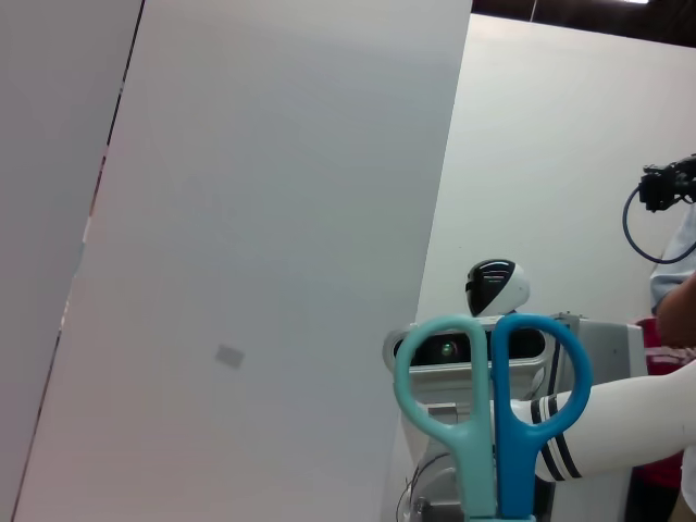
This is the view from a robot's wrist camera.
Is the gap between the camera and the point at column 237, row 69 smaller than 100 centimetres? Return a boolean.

True

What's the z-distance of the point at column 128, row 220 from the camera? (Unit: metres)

Approx. 0.79 metres

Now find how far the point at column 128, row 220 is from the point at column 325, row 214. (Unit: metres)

Approx. 0.23 metres

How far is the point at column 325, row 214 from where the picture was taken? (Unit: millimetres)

Approx. 785 millimetres

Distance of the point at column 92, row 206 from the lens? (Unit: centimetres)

Approx. 80 centimetres

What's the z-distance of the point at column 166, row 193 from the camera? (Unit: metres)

Approx. 0.80 metres

